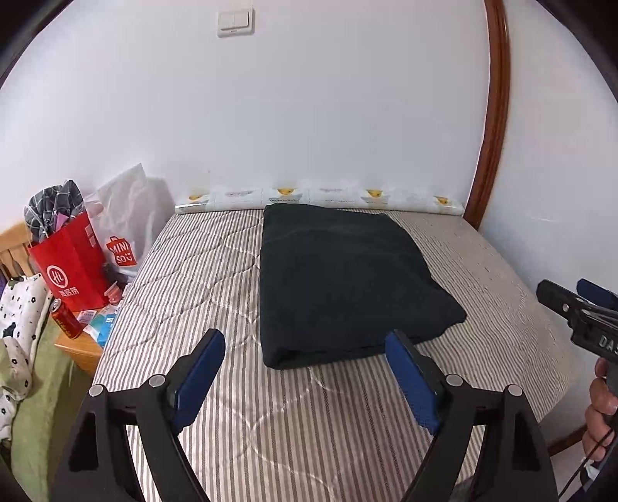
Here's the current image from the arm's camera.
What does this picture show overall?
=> A black piece of cloth lies on a striped bed-like surface against a white wall, with black gripper arms in the foreground and bags off to the left.
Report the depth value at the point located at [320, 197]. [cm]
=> 60.8
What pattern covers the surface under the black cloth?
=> It has thin, light and dark stripes.
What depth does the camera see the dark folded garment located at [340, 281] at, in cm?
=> 30.6
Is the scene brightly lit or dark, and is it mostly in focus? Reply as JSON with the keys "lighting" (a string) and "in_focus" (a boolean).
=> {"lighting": "bright", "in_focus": true}
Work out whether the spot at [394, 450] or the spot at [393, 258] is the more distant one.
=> spot at [393, 258]
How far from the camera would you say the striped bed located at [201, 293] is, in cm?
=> 36.8
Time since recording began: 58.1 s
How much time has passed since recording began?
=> 58.1 s have passed since recording began.
